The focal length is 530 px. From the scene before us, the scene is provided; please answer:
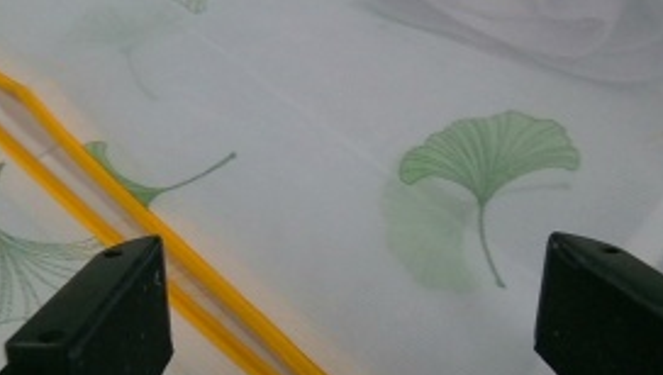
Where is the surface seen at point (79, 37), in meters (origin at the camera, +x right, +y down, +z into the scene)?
(-0.104, -0.062, 0.218)

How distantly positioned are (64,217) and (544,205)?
0.16 meters

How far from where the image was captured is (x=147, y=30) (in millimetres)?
225

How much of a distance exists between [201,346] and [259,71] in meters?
0.11

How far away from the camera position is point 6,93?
0.646 feet

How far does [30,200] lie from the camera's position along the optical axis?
0.17 metres

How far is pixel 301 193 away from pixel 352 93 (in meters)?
0.05

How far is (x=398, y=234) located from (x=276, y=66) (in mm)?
89

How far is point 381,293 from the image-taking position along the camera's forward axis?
0.520 feet

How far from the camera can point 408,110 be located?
207mm

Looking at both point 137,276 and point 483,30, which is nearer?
point 137,276

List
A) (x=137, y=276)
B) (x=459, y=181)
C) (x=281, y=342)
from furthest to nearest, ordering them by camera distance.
(x=459, y=181)
(x=281, y=342)
(x=137, y=276)

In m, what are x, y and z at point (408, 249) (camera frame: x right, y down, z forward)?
(0.024, 0.020, 0.169)

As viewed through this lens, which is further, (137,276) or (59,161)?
(59,161)

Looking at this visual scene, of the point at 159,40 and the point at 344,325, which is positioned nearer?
the point at 344,325

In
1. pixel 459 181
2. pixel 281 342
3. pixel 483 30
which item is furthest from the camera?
pixel 483 30

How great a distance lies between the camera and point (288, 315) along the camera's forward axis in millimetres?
153

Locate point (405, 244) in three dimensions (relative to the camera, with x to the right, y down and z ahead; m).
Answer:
(0.024, 0.018, 0.170)

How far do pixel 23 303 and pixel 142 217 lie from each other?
0.139 ft

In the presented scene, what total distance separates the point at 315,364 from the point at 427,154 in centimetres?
8.7

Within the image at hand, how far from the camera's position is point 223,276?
0.520ft

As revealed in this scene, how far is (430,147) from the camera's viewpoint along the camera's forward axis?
0.20 m

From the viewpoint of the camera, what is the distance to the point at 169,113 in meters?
0.20
